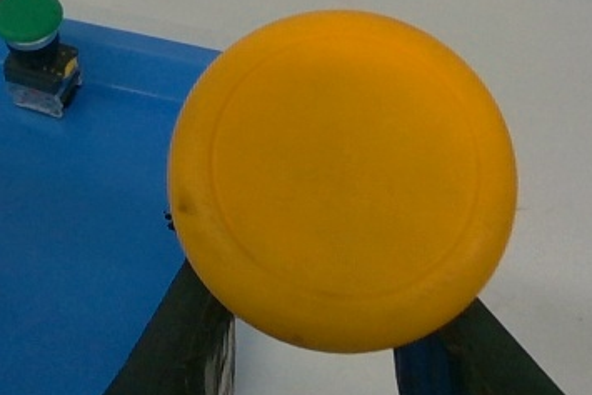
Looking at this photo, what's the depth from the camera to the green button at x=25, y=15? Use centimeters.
Roughly 34.6 centimetres.
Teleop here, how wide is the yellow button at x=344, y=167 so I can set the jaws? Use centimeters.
Roughly 3.7 centimetres.
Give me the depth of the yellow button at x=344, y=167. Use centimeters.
Roughly 6.9 centimetres.
